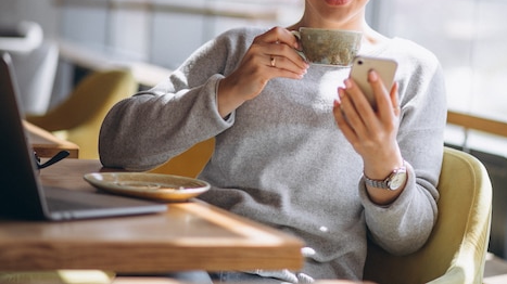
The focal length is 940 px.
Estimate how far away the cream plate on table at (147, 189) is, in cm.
156.8
